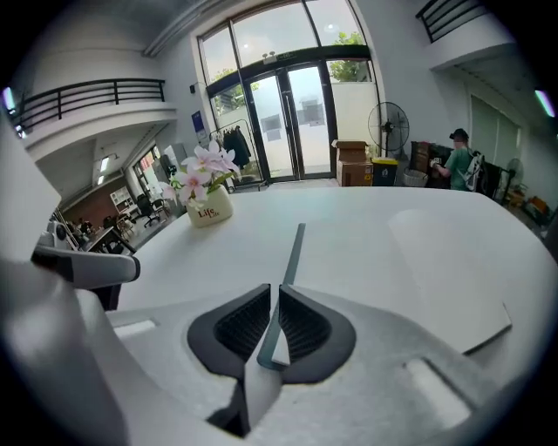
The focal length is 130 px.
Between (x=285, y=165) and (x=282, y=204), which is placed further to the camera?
(x=285, y=165)

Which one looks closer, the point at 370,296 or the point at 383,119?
the point at 370,296

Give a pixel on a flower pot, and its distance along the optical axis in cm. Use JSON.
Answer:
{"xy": [209, 209], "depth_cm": 30.6}

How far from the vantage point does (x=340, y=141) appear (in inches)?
73.15

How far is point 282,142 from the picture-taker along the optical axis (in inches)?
100.54

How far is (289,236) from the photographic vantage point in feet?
0.76

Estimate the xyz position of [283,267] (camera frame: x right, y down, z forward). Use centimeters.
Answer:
(1.1, 6.6, 17.5)

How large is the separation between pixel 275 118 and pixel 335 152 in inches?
55.10

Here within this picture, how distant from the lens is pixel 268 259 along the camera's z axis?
0.637ft

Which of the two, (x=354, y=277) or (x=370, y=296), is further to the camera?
(x=354, y=277)

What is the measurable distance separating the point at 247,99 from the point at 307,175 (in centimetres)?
209.8

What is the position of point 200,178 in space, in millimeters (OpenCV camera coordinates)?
(-142, -79, 224)

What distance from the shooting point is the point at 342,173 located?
1.83m

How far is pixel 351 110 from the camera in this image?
182.5 centimetres

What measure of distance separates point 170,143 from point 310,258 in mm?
4644

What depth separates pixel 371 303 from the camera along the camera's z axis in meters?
0.11

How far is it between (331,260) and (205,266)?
0.20 m

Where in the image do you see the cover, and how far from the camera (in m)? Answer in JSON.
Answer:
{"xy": [295, 253], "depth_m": 0.194}

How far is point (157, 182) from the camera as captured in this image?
149.47 inches
